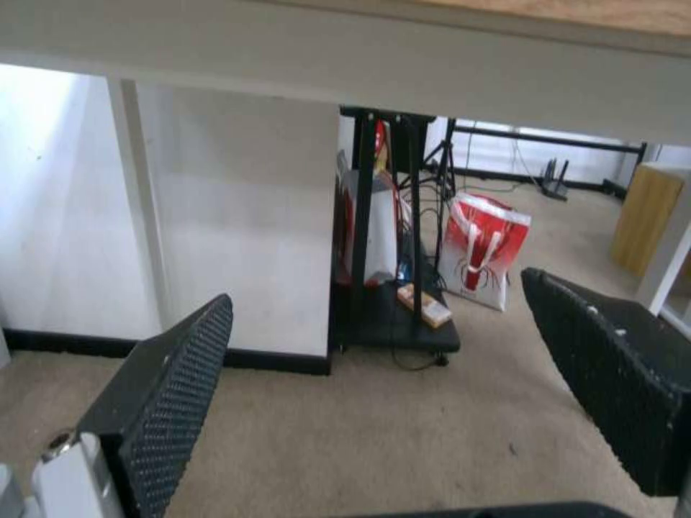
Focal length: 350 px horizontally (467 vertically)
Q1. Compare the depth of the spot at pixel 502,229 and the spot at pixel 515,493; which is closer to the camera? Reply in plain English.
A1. The spot at pixel 515,493.

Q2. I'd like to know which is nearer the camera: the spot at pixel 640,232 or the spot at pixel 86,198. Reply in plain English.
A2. The spot at pixel 86,198 sits closer.

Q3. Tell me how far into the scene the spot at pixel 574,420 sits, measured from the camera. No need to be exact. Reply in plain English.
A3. 100 cm or so.

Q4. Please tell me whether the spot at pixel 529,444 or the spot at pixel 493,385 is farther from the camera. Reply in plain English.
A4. The spot at pixel 493,385 is the more distant one.

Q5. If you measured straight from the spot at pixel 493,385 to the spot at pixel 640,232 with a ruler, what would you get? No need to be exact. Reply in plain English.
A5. Looks like 133 cm.

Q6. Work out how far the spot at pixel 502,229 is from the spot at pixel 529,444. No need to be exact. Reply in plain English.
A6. Roughly 61 cm.

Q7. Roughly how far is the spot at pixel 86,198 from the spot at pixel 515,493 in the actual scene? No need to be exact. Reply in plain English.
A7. The distance is about 116 cm.

